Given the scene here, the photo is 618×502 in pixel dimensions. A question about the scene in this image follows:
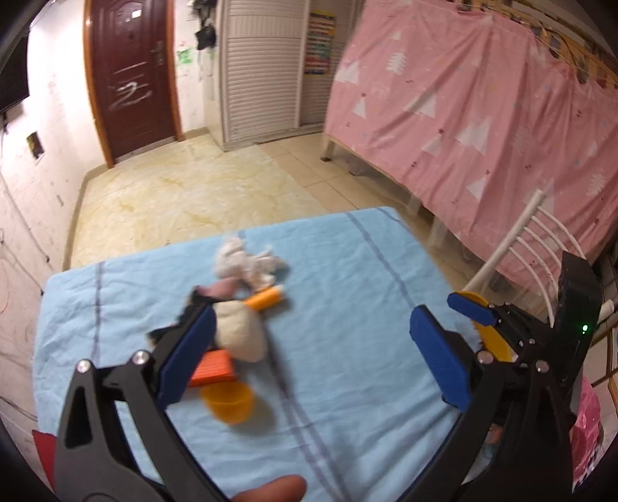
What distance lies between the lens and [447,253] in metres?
1.342

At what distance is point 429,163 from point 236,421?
1.412 metres

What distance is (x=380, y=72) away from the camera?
1.193 m

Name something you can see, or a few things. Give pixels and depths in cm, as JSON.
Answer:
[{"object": "small yellow cup", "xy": [227, 402], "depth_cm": 14.4}, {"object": "pink-curtained bed", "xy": [463, 96], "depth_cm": 90.3}, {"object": "white slatted chair", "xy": [514, 233], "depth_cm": 45.0}, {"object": "orange tube", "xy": [266, 297], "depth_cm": 22.6}, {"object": "orange box", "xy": [214, 366], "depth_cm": 16.6}, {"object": "blue tablecloth", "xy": [348, 301], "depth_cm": 25.0}]

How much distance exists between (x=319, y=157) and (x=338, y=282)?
1887 millimetres

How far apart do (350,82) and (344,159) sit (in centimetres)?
71.0

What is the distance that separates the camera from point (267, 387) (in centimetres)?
18.0

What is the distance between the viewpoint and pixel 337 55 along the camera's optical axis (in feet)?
5.969

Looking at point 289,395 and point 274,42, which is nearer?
point 289,395

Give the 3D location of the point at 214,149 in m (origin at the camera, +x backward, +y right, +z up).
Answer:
(-1.941, -0.905, 0.873)

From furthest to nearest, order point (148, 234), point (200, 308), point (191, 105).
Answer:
point (191, 105) → point (148, 234) → point (200, 308)

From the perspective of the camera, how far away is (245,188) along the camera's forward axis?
1583 mm

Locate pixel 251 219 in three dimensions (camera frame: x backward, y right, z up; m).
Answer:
(-1.386, -0.367, 0.144)

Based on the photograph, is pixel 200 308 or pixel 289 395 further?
pixel 289 395

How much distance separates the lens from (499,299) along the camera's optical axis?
110.9 centimetres

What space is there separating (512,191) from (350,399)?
1278 mm

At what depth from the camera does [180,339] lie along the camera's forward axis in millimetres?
77

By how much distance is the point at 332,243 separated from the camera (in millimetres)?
302
